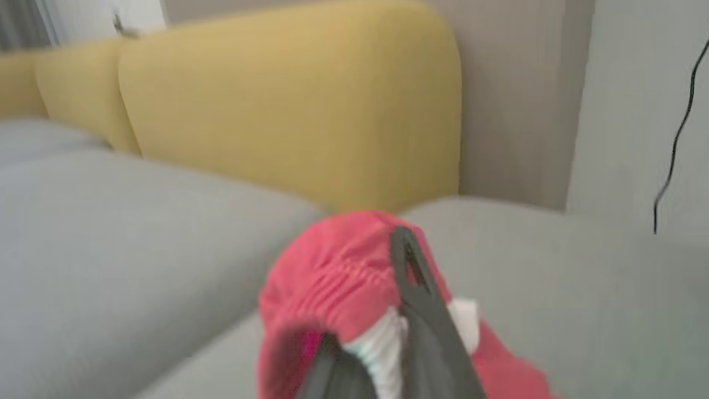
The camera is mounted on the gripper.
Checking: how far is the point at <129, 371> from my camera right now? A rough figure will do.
0.43m.
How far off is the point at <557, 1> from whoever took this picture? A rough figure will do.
0.63m.
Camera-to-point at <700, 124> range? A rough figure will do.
0.73m.
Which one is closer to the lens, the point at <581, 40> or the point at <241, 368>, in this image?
The point at <241, 368>.
